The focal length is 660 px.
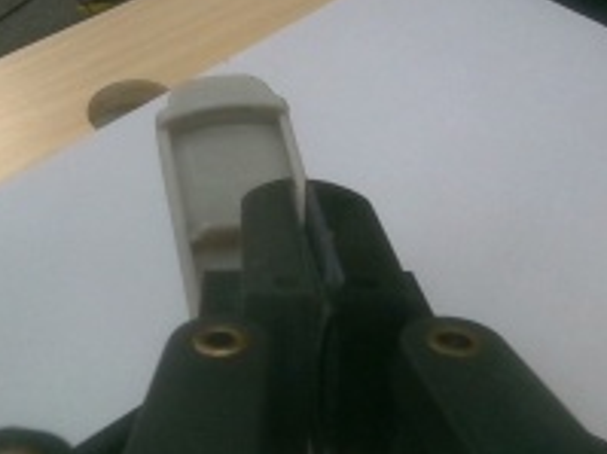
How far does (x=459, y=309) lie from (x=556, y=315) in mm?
39

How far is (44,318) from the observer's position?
0.238 meters

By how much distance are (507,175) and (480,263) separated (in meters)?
0.058

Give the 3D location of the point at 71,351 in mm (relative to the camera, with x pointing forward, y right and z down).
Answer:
(231, -83, 45)

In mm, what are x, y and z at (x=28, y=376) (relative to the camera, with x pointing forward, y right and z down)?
(224, -95, 52)

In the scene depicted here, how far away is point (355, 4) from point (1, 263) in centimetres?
26.0

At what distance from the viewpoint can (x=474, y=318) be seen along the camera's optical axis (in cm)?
26.7

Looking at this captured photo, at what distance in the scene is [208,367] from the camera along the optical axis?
0.067m

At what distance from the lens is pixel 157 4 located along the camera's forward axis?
41.0cm

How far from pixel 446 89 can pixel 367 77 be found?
4.2 cm

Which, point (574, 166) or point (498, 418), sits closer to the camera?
point (498, 418)

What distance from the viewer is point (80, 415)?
21.8cm

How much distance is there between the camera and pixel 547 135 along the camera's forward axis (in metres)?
0.345

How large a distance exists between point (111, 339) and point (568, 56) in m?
0.304

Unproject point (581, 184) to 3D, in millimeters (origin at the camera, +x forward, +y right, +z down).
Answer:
(325, 130, -21)

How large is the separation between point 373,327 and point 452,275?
0.205 metres

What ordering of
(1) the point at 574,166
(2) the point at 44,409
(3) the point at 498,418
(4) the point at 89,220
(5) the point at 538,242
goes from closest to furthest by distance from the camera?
(3) the point at 498,418 < (2) the point at 44,409 < (4) the point at 89,220 < (5) the point at 538,242 < (1) the point at 574,166

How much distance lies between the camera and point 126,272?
25.6cm

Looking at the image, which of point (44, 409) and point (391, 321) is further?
point (44, 409)

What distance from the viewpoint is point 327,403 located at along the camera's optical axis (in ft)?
0.275

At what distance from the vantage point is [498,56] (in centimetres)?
38.4

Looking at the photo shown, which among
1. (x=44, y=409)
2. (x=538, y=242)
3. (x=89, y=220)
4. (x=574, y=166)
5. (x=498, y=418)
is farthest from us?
(x=574, y=166)

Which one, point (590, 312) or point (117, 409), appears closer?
point (117, 409)
